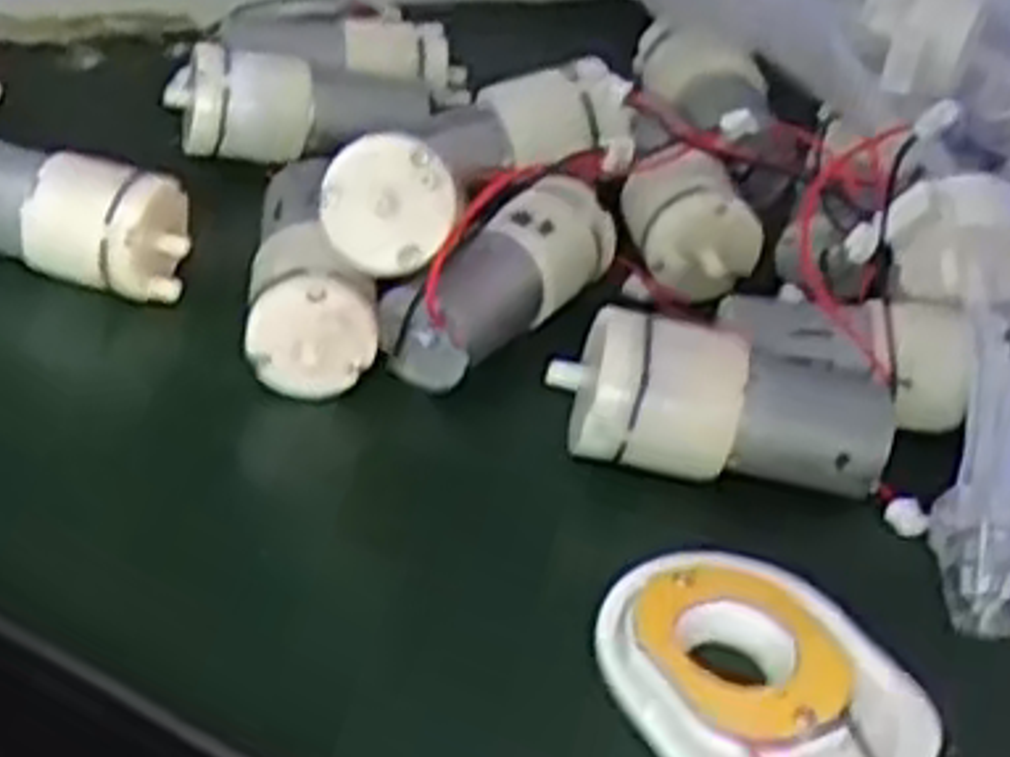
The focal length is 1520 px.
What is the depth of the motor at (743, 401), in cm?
30.6
